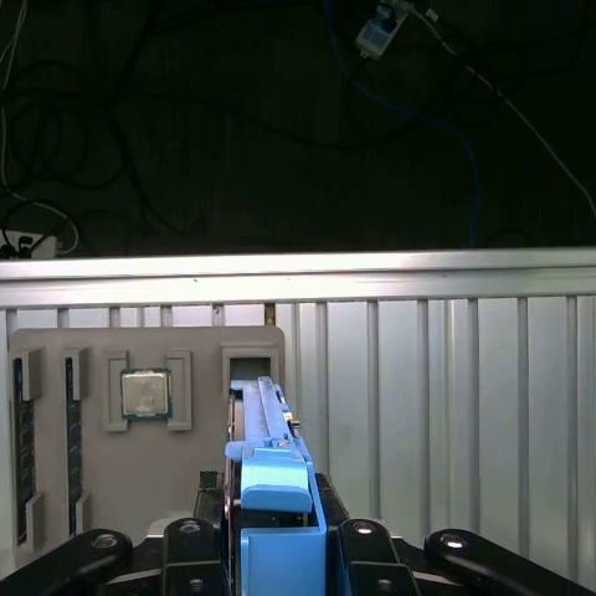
| the processor chip width (real) | 1.4 inches |
| depth of the processor chip | 14.2 inches |
